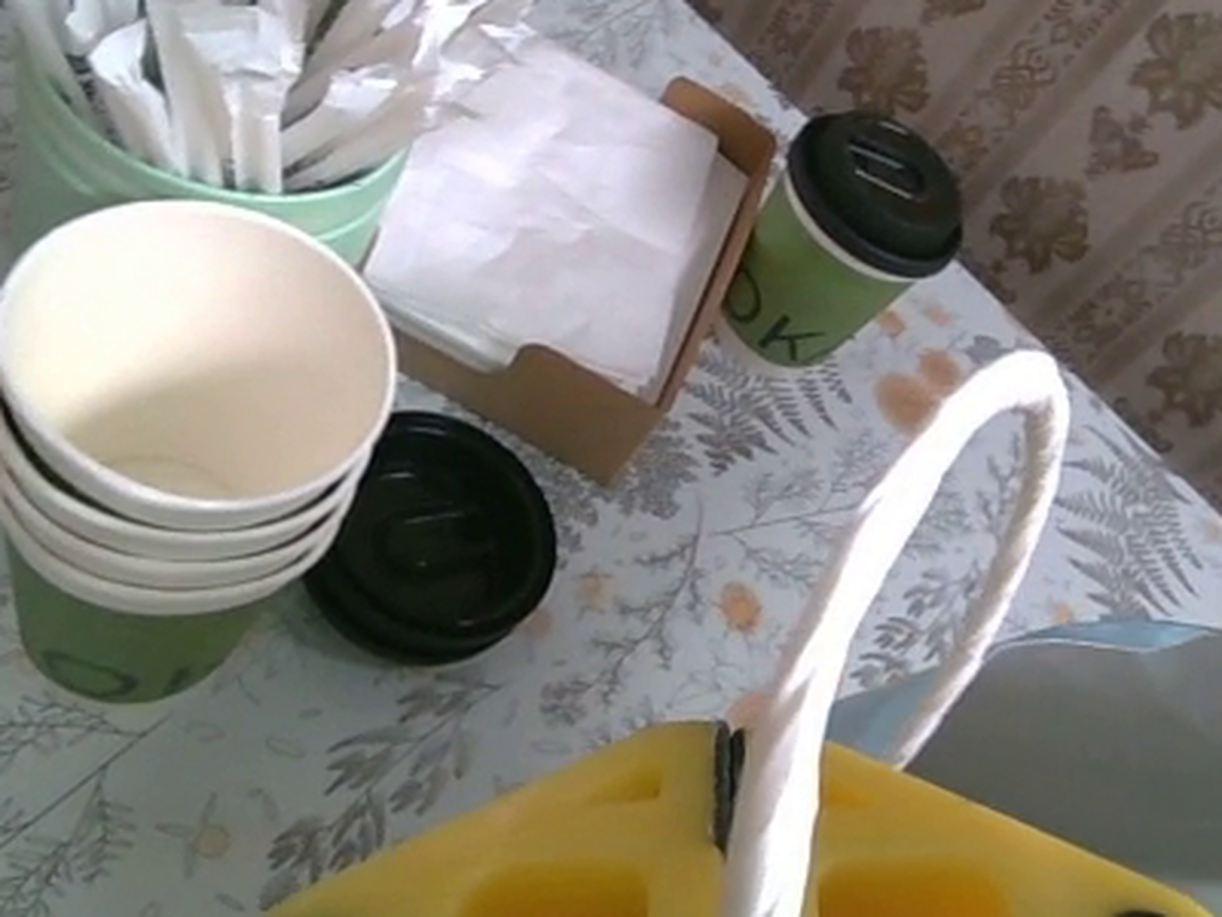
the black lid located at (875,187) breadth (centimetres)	8.6
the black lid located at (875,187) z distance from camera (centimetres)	51.2
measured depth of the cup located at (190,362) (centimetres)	32.2
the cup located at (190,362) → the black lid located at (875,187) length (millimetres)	294
